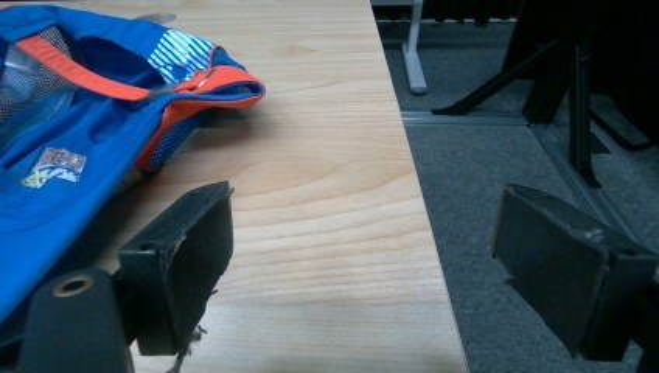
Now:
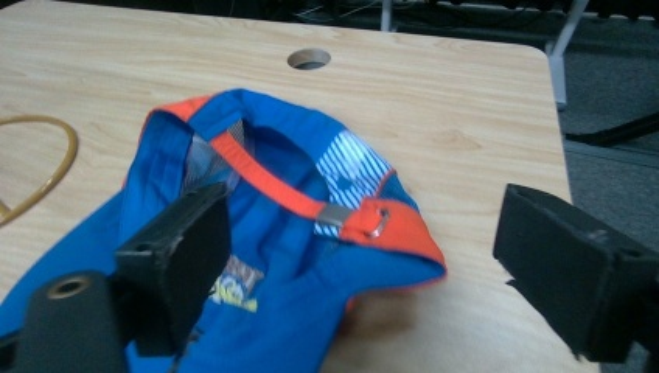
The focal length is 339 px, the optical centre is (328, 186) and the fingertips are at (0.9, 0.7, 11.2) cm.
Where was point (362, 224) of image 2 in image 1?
[190, 84]
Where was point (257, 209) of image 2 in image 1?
[91, 113]
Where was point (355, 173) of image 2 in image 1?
[185, 57]
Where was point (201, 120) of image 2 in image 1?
[3, 22]
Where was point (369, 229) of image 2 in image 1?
[195, 84]
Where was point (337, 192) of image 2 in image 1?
[173, 81]
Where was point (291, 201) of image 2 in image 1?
[125, 93]
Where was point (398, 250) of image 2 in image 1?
[220, 86]
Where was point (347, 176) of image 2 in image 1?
[179, 62]
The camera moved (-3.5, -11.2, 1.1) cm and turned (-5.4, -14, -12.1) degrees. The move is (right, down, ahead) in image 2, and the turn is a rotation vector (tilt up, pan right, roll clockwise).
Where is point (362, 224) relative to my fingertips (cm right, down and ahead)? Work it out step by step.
In image 1: (190, 84)
Lens distortion: small
With the camera's turn undone = (190, 84) rotated by (5.4, 14, 12.1) degrees = (302, 37)
Disparity in y = 37 − 224 = -187 px
Pixels from centre = 37 − 186 = -149 px
Depth = (focal length × move down − pixels from centre × move ahead) / disparity = (339 × (-11.2) − (-149) × 1.1) / (-187) = (-3796.8 − (-163.9)) / (-187) = -3632.9 / (-187) = 19.4 cm
Right of the camera = (x − centre x) × depth / focal length = (362 − 328) × 19.4 / 339 = 1.9 cm
Down from the camera = (y − centre y) × depth / focal length = (224 − 186) × 19.4 / 339 = 2.2 cm
Offset = (right, down, depth) − fingertips = (1.9, 2.2, 19.4) − (0.9, 0.7, 11.2) = (1.0, 1.5, 8.2) cm
Between the fingers? no
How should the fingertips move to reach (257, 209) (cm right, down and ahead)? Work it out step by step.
In image 1: (91, 113)
Lens distortion: small
With the camera's turn undone = (91, 113) rotated by (5.4, 14, 12.1) degrees = (214, 54)
Disparity in y = 54 − 209 = -155 px
Pixels from centre = 54 − 186 = -132 px
Depth = (focal length × move down − pixels from centre × move ahead) / disparity = (339 × (-11.2) − (-132) × 1.1) / (-155) = (-3796.8 − (-145.2)) / (-155) = -3651.6 / (-155) = 23.6 cm
Right of the camera = (x − centre x) × depth / focal length = (257 − 328) × 23.6 / 339 = -4.9 cm
Down from the camera = (y − centre y) × depth / focal length = (209 − 186) × 23.6 / 339 = 1.6 cm
Offset = (right, down, depth) − fingertips = (-4.9, 1.6, 23.6) − (0.9, 0.7, 11.2) = (-5.8, 0.9, 12.4) cm
Between the fingers? no
